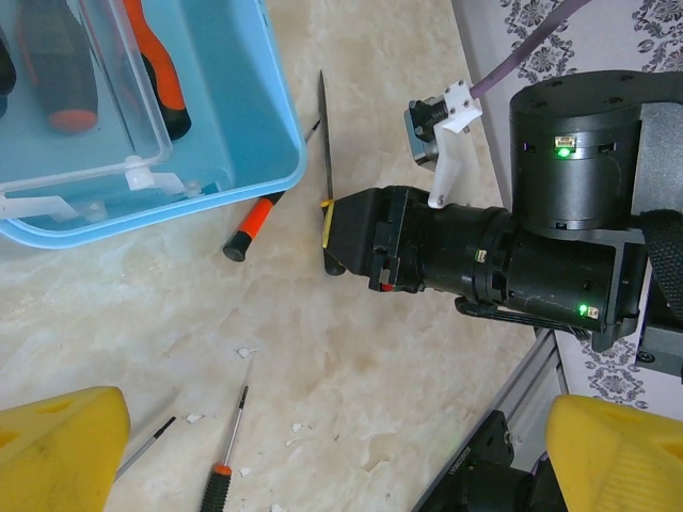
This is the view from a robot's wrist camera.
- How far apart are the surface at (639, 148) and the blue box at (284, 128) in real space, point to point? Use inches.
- 6.8 inches.
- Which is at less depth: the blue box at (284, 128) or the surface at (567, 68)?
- The blue box at (284, 128).
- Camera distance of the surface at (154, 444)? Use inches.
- 9.4 inches.
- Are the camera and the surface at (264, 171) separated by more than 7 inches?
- Yep.
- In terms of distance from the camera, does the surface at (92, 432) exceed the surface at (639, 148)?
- Nope.
